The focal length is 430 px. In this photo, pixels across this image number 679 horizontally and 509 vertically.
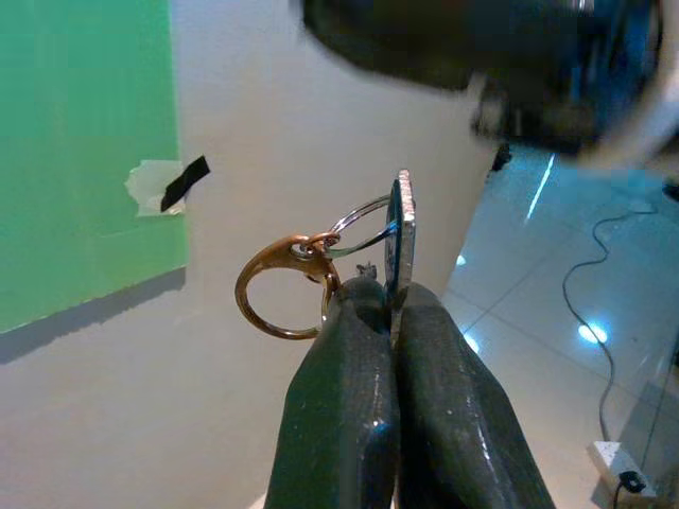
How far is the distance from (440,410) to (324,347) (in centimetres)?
2.0

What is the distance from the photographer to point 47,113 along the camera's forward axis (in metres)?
0.259

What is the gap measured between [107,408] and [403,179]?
1.400 ft

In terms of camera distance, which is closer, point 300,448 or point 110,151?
point 300,448

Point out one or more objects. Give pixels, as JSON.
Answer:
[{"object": "coppery clasp", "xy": [278, 291]}, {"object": "keys", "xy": [395, 239]}]

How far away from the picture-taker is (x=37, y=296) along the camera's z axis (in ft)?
0.994

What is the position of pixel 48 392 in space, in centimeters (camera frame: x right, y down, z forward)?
(-24.1, 11.2, 35.3)

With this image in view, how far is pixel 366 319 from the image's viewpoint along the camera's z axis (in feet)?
0.245

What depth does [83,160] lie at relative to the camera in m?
0.286

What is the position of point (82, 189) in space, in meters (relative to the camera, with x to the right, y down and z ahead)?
(-0.178, -0.046, 0.294)

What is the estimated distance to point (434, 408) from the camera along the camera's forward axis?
61 millimetres

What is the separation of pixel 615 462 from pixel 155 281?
1179mm

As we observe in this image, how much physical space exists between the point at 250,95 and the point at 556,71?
12.46 inches

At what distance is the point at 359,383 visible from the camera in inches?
2.42

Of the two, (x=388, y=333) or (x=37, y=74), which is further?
(x=37, y=74)

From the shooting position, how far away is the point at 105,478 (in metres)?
0.454

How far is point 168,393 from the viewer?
462mm
